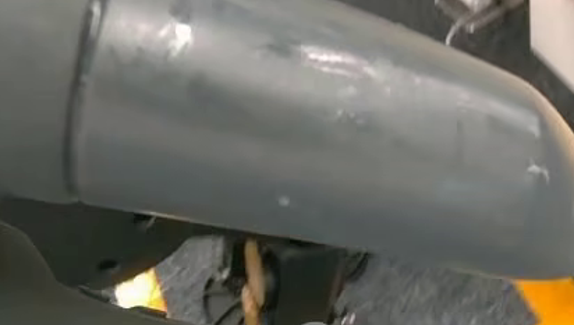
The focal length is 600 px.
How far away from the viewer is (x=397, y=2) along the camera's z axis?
1.083 meters

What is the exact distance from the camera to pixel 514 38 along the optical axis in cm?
94.1

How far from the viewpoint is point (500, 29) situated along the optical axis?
0.961 meters

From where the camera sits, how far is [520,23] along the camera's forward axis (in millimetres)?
956

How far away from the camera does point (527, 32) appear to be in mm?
937
